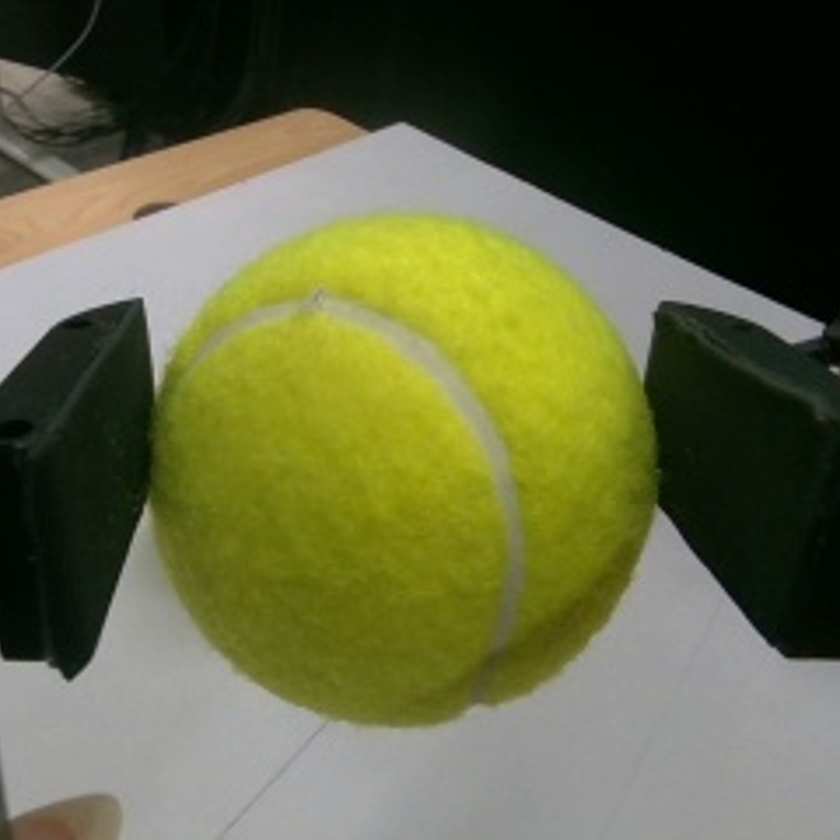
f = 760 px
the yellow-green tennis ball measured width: 6.6 cm
